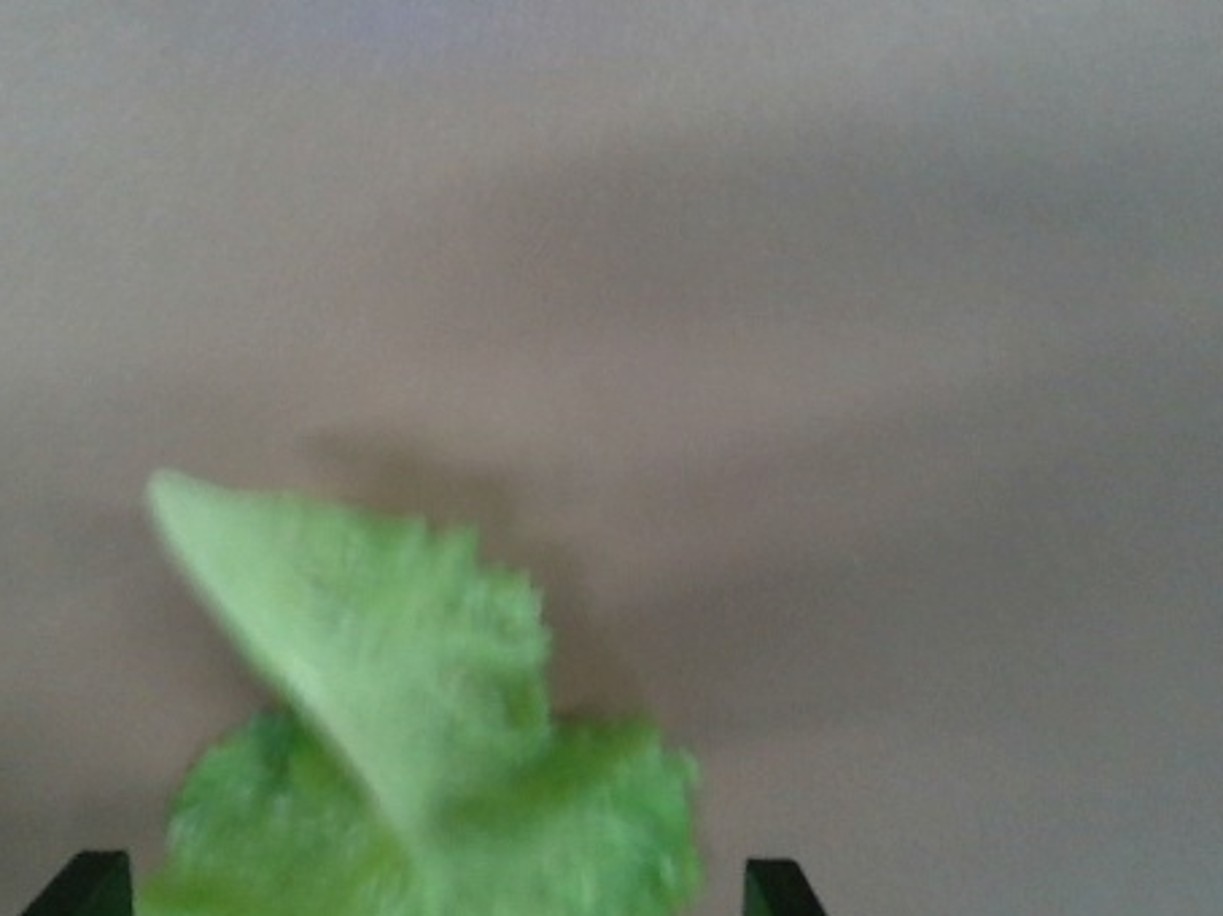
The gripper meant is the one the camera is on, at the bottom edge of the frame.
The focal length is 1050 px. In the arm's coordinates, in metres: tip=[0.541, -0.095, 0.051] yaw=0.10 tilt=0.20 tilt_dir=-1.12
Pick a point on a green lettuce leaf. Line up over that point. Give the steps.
Green lettuce leaf: pixel (410, 895)
Spot straight below the gripper: (444, 799)
Error right in the image ≈ -0.007 m
Error up in the image ≈ -0.022 m
Image right, in the arm's axes = (cos(yaw), sin(yaw)) = (cos(0.10), sin(0.10)) = (0.995, 0.100)
Image up, in the arm's axes = (-sin(yaw), cos(yaw)) = (-0.100, 0.995)
Move = error right × image right + error up × image up = -0.007 × (0.995, 0.100) + (-0.022) × (-0.100, 0.995) = (-0.005, -0.023) m
New position = tip + move = (0.541, -0.095) + (-0.005, -0.023) = (0.536, -0.118) m
Distance to move = √((-0.005)² + (-0.023)²) = 0.024 m
Lined up already (within 0.02 m)? 0.024 ≥ 0.02, so no
